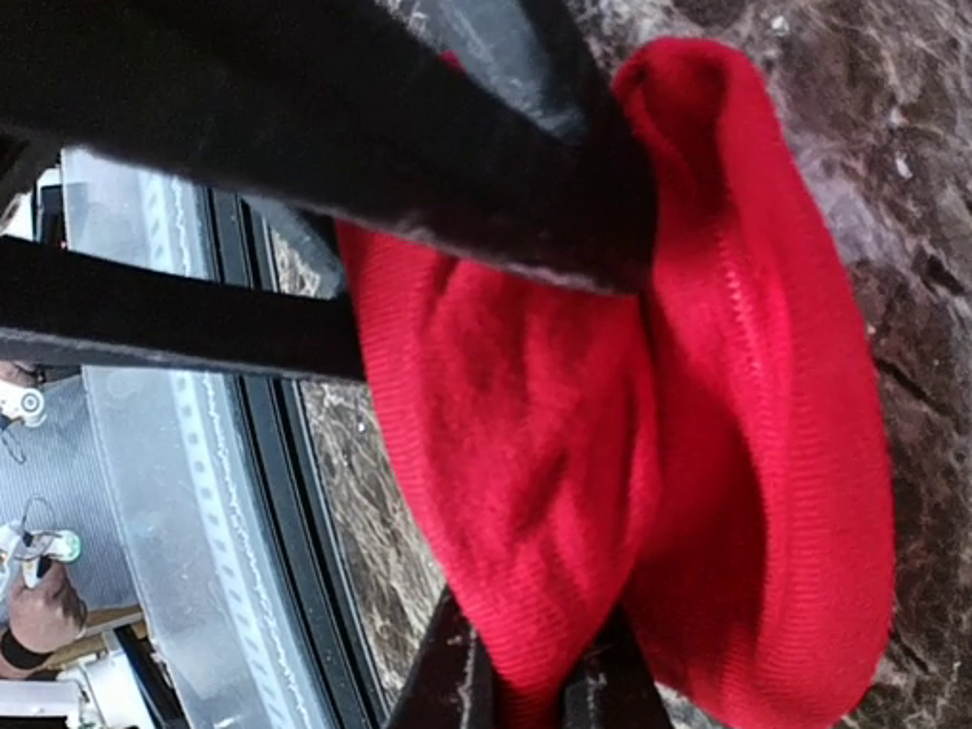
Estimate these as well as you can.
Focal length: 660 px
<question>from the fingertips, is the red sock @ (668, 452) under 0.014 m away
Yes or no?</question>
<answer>No</answer>
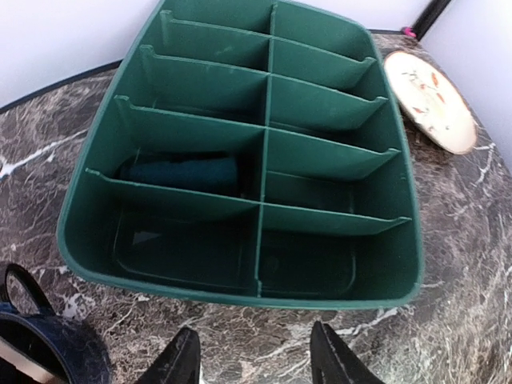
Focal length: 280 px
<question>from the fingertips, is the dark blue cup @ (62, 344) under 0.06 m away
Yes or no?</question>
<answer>No</answer>
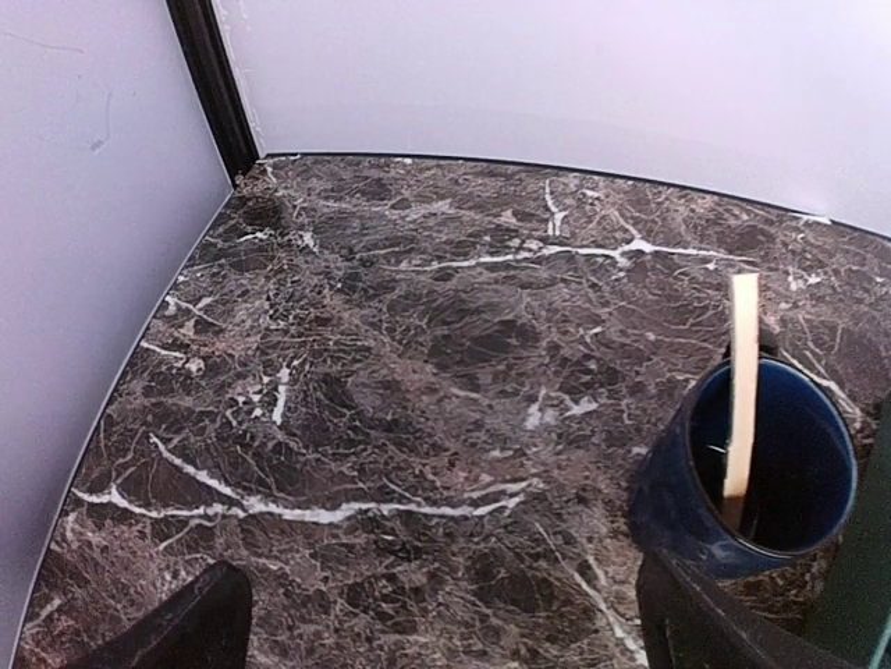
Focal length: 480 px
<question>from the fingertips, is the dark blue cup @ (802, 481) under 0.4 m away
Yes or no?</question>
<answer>Yes</answer>
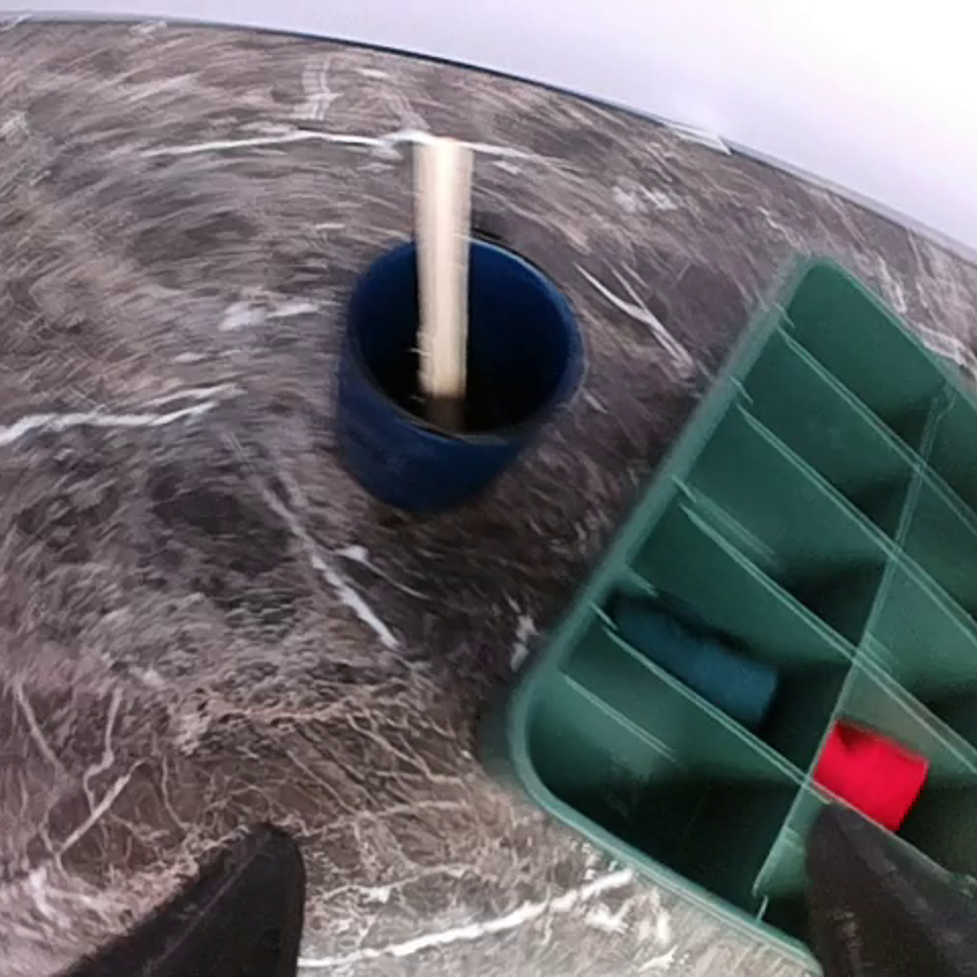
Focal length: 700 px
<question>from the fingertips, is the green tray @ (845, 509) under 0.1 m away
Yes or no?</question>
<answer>No</answer>
